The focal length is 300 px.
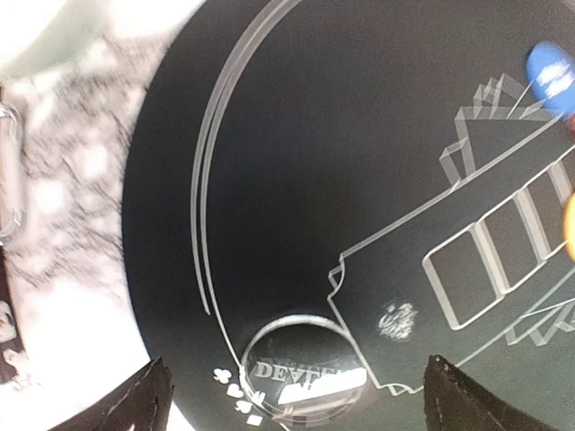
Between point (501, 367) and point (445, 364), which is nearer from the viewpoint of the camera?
point (445, 364)

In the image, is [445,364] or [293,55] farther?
[293,55]

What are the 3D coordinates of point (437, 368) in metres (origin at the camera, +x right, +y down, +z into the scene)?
(0.047, 0.047, 0.083)

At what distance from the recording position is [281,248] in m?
0.142

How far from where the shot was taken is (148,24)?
150mm

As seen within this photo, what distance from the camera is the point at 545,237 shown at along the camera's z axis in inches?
5.24

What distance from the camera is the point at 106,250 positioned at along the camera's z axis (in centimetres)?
15.0

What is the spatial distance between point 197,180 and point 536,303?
20.2cm

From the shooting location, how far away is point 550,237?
5.24 inches

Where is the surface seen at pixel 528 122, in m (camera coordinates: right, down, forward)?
(0.138, -0.058, 0.134)

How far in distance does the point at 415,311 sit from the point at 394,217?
4.8 centimetres

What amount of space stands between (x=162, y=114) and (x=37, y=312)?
6.45 inches

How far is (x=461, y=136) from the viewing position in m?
0.137

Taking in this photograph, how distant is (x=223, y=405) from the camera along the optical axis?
0.143 meters

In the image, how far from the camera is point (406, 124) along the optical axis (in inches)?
5.46

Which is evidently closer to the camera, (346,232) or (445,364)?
(445,364)

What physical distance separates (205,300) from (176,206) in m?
0.049

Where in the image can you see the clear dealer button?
[301,370]
